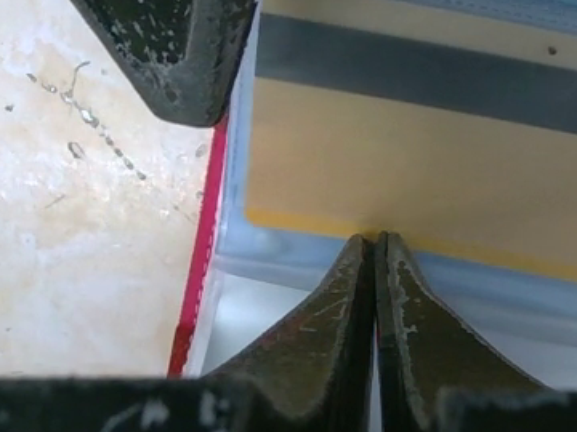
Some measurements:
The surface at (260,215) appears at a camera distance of 14.7 cm.
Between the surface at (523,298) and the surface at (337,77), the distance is 6.1 cm.
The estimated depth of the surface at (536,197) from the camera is 13.4 cm.
